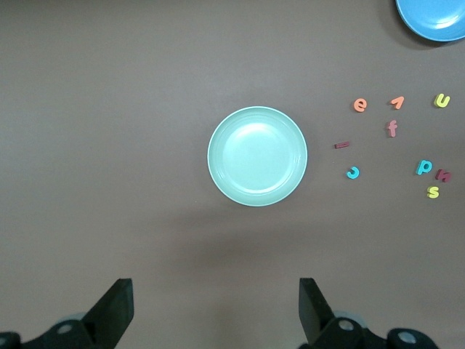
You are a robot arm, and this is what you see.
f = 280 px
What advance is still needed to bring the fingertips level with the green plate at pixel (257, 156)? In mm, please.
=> roughly 420 mm
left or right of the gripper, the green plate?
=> right
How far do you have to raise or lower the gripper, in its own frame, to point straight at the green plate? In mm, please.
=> up 69 mm
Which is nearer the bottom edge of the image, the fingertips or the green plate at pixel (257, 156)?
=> the fingertips
